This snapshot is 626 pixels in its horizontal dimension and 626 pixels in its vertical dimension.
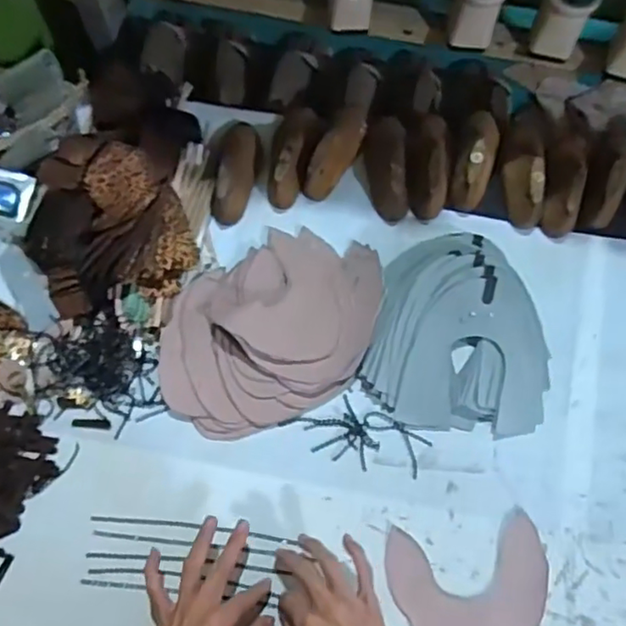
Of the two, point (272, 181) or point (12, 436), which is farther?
point (272, 181)

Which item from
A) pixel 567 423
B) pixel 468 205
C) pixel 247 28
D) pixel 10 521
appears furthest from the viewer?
pixel 247 28

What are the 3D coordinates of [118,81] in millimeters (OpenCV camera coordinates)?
(-256, -292, 850)

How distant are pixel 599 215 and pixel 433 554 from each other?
0.443m

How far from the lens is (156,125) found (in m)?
0.757

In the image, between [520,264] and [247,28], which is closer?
[520,264]

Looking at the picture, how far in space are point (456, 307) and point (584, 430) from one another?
200 mm

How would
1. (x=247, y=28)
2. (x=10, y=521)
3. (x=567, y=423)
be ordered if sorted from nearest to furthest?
(x=10, y=521) < (x=567, y=423) < (x=247, y=28)

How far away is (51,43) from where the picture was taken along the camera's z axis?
3.859ft

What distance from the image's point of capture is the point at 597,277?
0.768 meters

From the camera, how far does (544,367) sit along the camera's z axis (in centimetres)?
70.6

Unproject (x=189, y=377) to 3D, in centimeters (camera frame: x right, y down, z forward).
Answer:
(-14.1, 7.8, 68.4)

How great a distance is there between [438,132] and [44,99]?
47.3 centimetres

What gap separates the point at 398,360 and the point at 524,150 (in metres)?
0.321

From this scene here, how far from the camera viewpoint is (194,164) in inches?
31.00

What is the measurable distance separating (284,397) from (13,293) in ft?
1.073

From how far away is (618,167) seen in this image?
0.751m

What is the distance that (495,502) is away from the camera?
2.110 ft

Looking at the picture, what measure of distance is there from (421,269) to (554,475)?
269 millimetres

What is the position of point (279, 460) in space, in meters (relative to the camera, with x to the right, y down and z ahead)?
(-0.038, 0.167, 0.656)

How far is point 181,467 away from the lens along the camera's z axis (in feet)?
2.162

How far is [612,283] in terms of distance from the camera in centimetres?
76.2

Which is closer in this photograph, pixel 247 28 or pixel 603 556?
pixel 603 556
